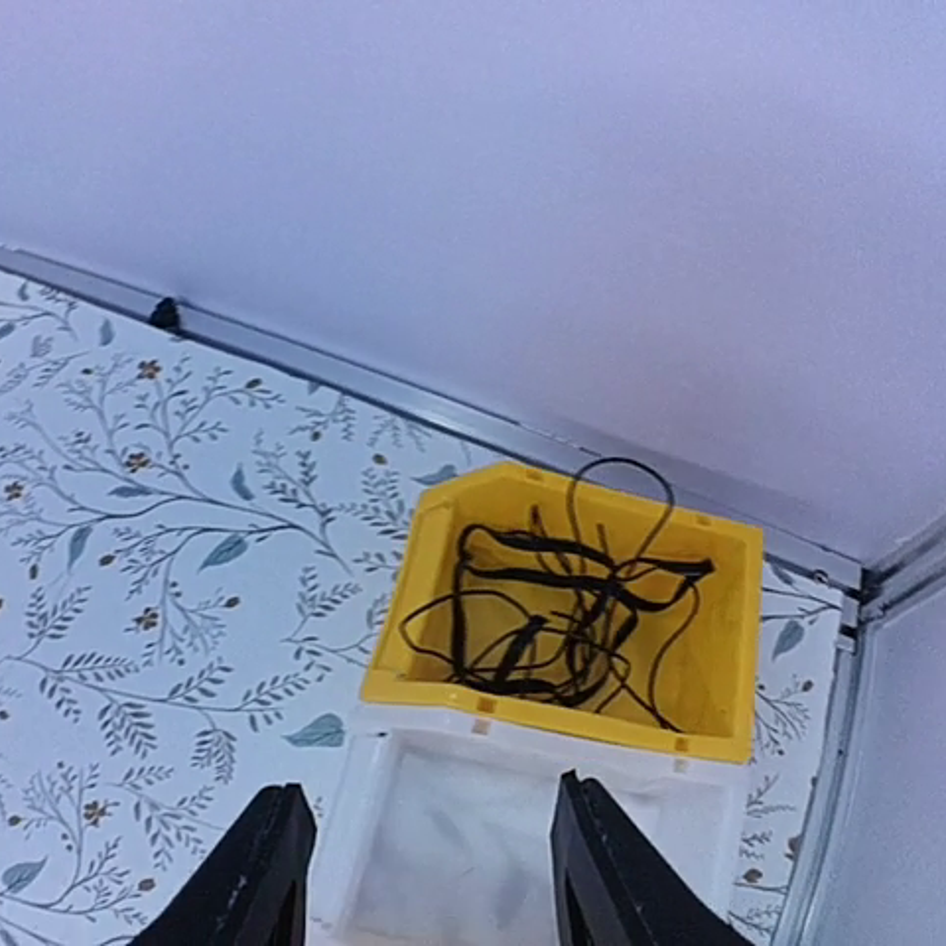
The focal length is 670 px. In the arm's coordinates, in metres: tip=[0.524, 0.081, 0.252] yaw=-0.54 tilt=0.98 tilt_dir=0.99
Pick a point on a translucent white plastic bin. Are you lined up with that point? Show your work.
Translucent white plastic bin: pixel (430, 848)
Spot straight below the gripper: (400, 828)
Gap right in the picture ≈ 0.014 m
Gap up in the picture ≈ -0.010 m
Picture right, in the arm's axes = (cos(yaw), sin(yaw)) = (cos(-0.54), sin(-0.54)) = (0.858, -0.514)
Picture up, in the arm's axes = (-sin(yaw), cos(yaw)) = (0.514, 0.858)
Move = gap right · picture right + gap up · picture up = 0.014 · (0.858, -0.514) + (-0.010) · (0.514, 0.858) = (0.007, -0.016) m
Goal = tip + move = (0.524, 0.081) + (0.007, -0.016) = (0.531, 0.065) m
Length of the move = √(0.007² + (-0.016)²) = 0.017 m
Lined up (within 0.02 m)? 0.017 < 0.02, so yes
